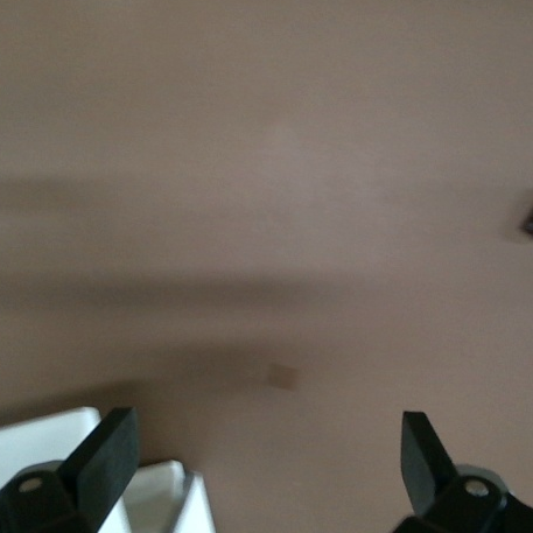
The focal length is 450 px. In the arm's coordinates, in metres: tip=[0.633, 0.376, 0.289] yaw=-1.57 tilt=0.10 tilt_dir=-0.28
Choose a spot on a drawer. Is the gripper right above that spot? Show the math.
Drawer: at (30, 446)
Going straight down, the gripper lands at: (281, 308)
Error right in the image ~ -0.173 m
Error up in the image ~ -0.072 m
Image right, in the arm's axes = (cos(yaw), sin(yaw)) = (cos(-1.57), sin(-1.57)) = (0.001, -1.000)
Image up, in the arm's axes = (-sin(yaw), cos(yaw)) = (1.000, 0.001)
Move = error right * image right + error up * image up = -0.173 * (0.001, -1.000) + (-0.072) * (1.000, 0.001) = (-0.072, 0.173) m
New position = tip + move = (0.633, 0.376) + (-0.072, 0.173) = (0.561, 0.549) m
Length of the move = sqrt((-0.072)**2 + 0.173**2) = 0.187 m
Lined up (within 0.02 m)? 0.187 >= 0.02, so no
